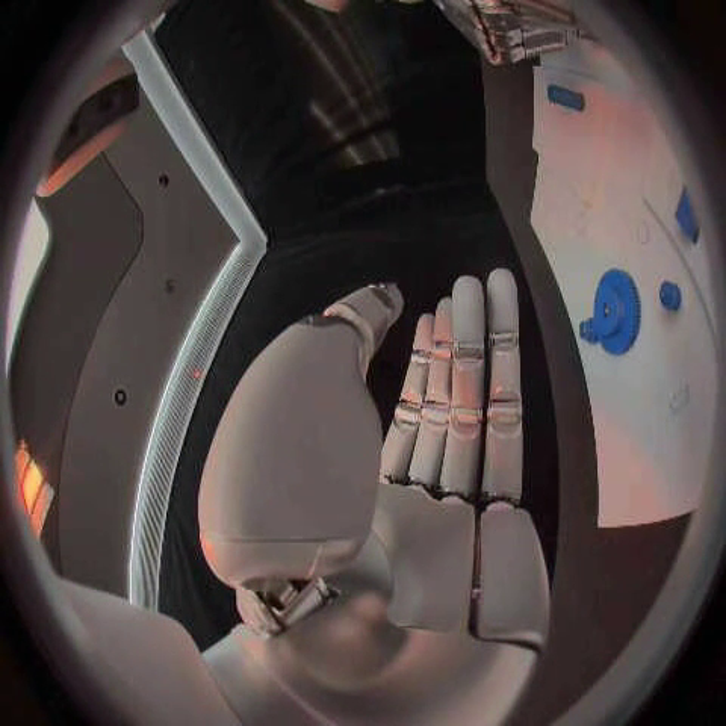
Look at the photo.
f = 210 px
Depth to the surface at [226, 206], please. (in centimeters)
125
I want to know how far the surface at [229, 265] is from the camera. (in centimeters)
133
how far away is the surface at [209, 194] from the surface at [224, 233]
(in centimeters)
31
Determine whether the surface at [209, 194] is positioned at a distance of less than 200 cm from the camera.
Yes.
Where along the depth axis is the surface at [241, 215], counting from the camera in centimeters?
136
What distance separates the surface at [224, 233] from the camera in centimeters?
128
Are the camera and the surface at [238, 286] separated by more than 200 cm?
No.
Where along the depth axis is the surface at [214, 266], counting from the camera in centimeters?
124
